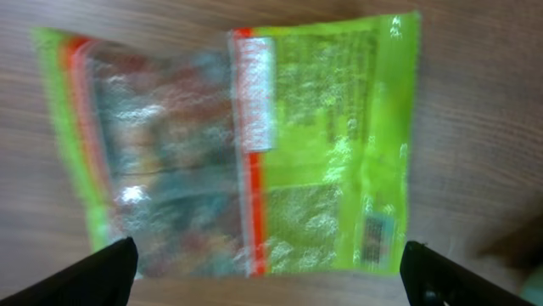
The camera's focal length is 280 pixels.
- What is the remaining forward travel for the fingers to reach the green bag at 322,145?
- Close to 6.7 cm.
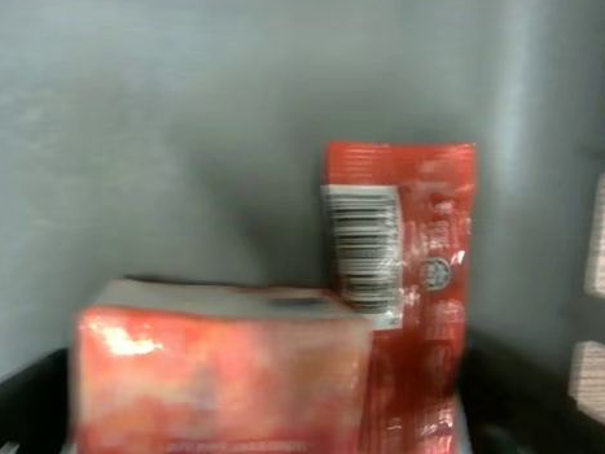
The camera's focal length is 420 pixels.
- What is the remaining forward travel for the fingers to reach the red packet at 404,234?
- Close to 0.8 cm.
